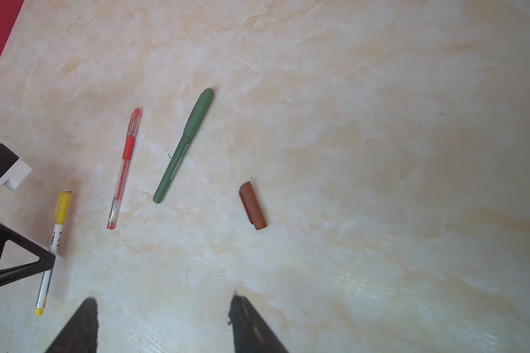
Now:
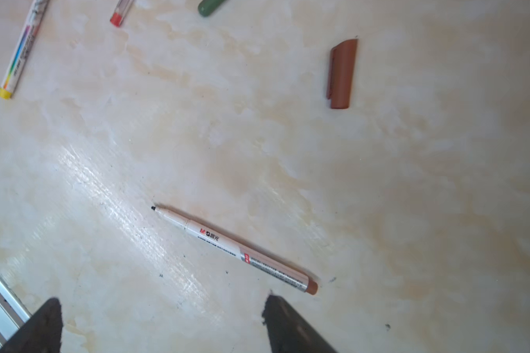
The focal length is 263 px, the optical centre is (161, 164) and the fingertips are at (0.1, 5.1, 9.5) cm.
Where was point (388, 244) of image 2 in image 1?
[364, 328]
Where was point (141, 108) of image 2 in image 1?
[139, 277]
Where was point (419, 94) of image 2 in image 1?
[311, 196]
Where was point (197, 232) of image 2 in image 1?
out of view
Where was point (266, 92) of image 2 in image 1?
[213, 235]
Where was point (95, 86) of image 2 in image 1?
[107, 274]
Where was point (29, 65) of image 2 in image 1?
[66, 275]
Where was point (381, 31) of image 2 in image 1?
[264, 169]
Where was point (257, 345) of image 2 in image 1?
out of view
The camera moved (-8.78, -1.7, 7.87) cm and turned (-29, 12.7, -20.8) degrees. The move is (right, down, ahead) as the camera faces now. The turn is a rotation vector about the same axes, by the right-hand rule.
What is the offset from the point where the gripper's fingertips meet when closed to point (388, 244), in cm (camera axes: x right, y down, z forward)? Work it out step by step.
Same point in image 1: (364, 328)
Lens distortion: small
Corrected for the turn = (364, 328) rotated by (29, -12.7, 20.8) degrees = (228, 206)
Shift in x = 228 - 388 = -160 px
Pixels from centre = 228 - 161 = 67 px
Depth = (focal length × move right - pixels from centre × move ahead) / shift = (263 × (-8.78) - 67 × 7.87) / (-160) = (-2309.14 - 527.29) / (-160) = -2836.43 / (-160) = 17.7 cm
Right of the camera ≈ 15.4 cm
Down from the camera ≈ 5.1 cm
Offset = (right, down, depth) - fingertips = (15.4, 5.1, 17.7) - (0.1, 5.1, 9.5) = (15.3, 0.0, 8.2) cm
Is that point where the fingertips would close? no
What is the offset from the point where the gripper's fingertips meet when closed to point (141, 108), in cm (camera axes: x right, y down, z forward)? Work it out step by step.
Same point in image 1: (139, 277)
Lens distortion: small
Corrected for the turn = (139, 277) rotated by (29, -12.7, 20.8) degrees = (67, 116)
Shift in x = 67 - 141 = -74 px
Pixels from centre = 67 - 161 = -94 px
Depth = (focal length × move right - pixels from centre × move ahead) / shift = (263 × (-8.78) - (-94) × 7.87) / (-74) = (-2309.14 - (-739.78)) / (-74) = -1569.36 / (-74) = 21.2 cm
Right of the camera ≈ -1.6 cm
Down from the camera ≈ -4.3 cm
Offset = (right, down, depth) - fingertips = (-1.6, -4.3, 21.2) - (0.1, 5.1, 9.5) = (-1.7, -9.4, 11.7) cm
Is that point where the fingertips would close? no
